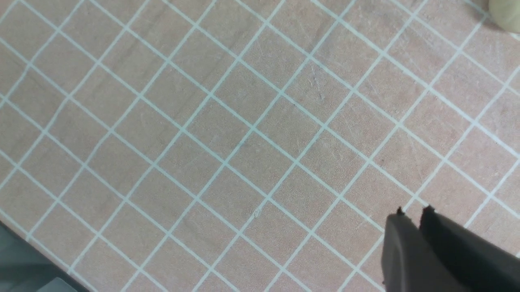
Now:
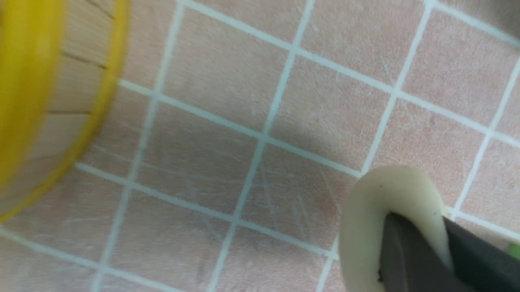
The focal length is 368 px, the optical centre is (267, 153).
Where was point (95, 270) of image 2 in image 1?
out of view
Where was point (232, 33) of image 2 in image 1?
out of view
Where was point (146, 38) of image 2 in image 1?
out of view
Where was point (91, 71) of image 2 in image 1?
out of view
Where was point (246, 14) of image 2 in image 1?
out of view
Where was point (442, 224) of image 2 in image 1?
on the gripper
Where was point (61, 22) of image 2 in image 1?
out of view
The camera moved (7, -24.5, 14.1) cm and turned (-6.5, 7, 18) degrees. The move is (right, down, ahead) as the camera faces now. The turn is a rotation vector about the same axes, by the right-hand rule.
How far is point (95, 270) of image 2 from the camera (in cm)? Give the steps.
Match in image 1: out of view, so can't triangulate
Estimated depth ≈ 17.5 cm
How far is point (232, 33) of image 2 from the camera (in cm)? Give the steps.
Match in image 1: out of view, so can't triangulate
Estimated depth ≈ 16.4 cm
